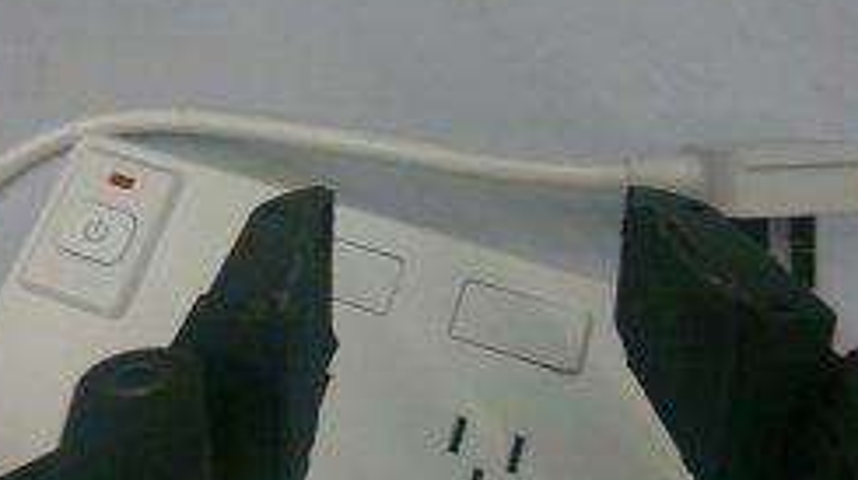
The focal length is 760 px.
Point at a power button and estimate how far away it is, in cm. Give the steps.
Position in the image: (96, 229)
Opposite edges: (63, 221), (127, 242)
Span in the image = √((127 − 63)² + (242 − 221)²) = 67 px
Actual span ≈ 1.7 cm
Depth = focal length × actual span / span in the image = 760 × 1.7 / 67 = 19.3 cm
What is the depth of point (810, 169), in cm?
16.7
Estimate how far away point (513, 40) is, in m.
0.22
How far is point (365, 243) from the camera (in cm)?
17.9
